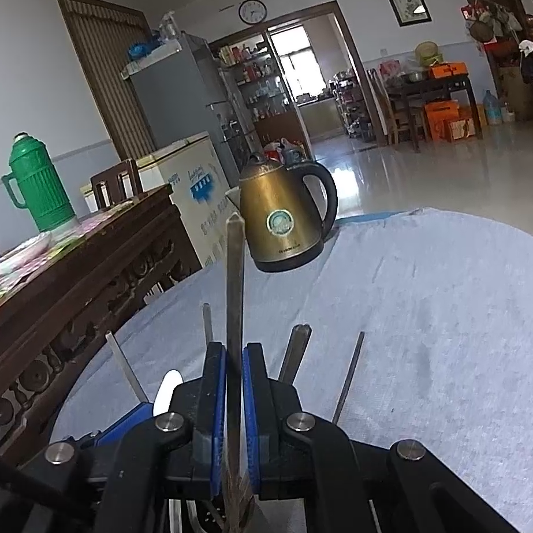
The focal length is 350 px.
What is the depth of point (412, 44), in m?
3.660
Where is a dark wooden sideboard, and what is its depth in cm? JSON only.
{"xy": [22, 356], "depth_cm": 52.7}
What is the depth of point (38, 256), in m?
0.776
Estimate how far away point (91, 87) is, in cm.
264.1
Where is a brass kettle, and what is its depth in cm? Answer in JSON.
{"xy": [286, 228], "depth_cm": 68.8}
